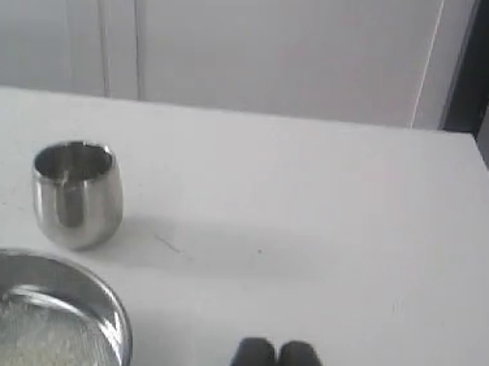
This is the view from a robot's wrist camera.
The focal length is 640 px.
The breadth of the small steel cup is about seven centimetres.
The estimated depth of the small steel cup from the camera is fifty-five centimetres.
